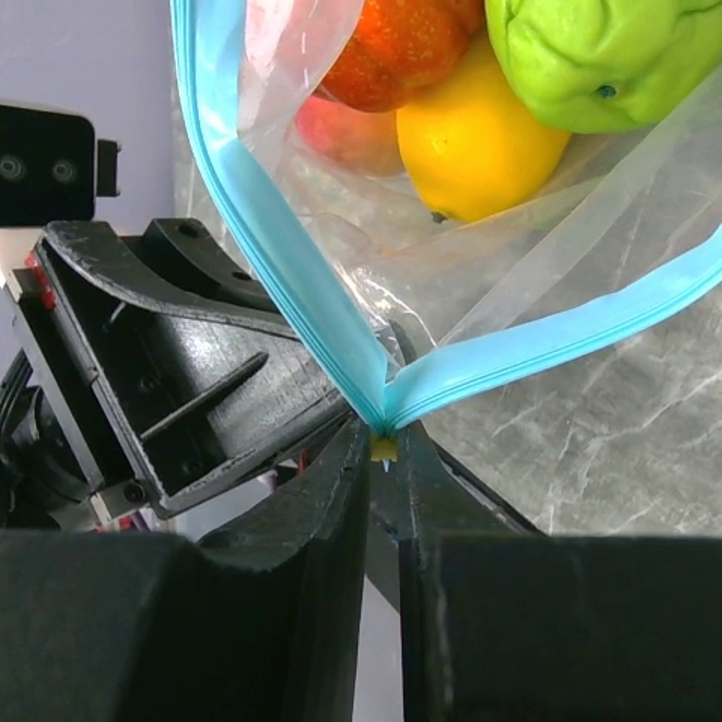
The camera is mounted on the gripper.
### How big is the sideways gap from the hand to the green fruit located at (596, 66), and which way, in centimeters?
right by 5.4 cm

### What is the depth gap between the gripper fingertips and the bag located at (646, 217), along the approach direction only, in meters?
0.104 m

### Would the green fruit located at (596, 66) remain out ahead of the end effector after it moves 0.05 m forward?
yes

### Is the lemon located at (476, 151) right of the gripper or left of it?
right

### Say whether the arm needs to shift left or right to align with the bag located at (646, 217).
right

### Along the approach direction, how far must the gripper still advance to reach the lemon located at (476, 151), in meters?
0.110 m

